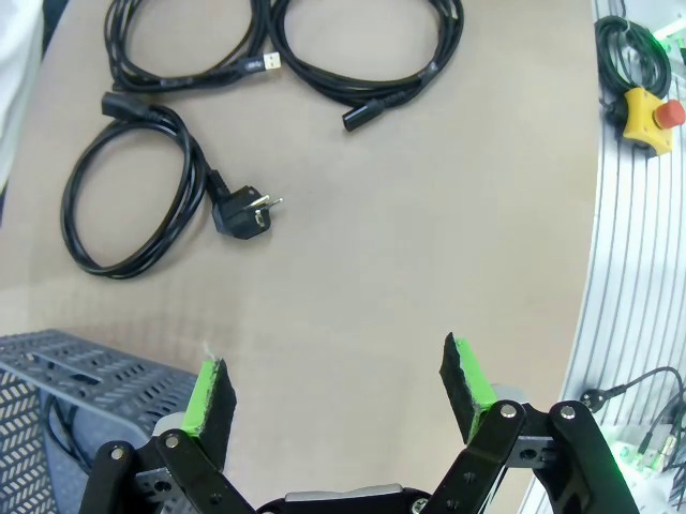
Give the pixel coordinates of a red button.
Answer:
(671, 115)

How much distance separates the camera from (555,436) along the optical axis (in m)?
0.08

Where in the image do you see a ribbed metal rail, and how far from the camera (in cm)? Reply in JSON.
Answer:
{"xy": [632, 269], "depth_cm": 44.7}

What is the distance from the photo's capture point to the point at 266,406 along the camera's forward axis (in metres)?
0.31

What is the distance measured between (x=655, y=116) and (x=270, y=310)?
54.4 centimetres

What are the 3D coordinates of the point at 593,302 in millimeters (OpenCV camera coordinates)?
(335, 54, 448)

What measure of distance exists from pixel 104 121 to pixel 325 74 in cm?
21.5

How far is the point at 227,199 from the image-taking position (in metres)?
0.28

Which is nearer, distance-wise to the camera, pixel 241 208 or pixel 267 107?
pixel 241 208

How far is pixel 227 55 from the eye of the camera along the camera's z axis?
302 mm

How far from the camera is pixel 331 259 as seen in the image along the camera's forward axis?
0.31 meters

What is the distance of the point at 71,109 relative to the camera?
0.30 metres

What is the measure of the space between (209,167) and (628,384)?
1.853 ft

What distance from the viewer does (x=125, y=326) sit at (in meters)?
0.31

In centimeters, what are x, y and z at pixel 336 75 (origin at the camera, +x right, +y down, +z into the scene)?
(-0.7, -15.1, 29.0)

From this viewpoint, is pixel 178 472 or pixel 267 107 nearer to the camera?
pixel 178 472

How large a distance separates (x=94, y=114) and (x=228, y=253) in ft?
0.67

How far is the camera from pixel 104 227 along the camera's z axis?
307 millimetres

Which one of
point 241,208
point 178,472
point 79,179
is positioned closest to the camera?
point 178,472
